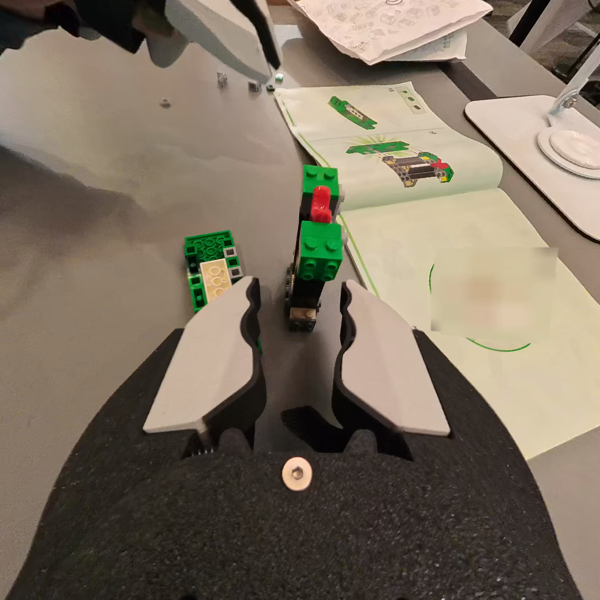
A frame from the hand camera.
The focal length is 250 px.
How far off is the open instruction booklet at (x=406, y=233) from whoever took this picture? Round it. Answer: 21 cm
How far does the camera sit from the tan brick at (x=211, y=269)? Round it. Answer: 16 cm
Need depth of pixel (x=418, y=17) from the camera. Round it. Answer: 30 cm
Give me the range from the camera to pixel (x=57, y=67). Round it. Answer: 26 cm
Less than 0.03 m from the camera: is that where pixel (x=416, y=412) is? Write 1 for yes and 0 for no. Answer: 0
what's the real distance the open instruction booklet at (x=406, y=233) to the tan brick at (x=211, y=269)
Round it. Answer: 16 cm
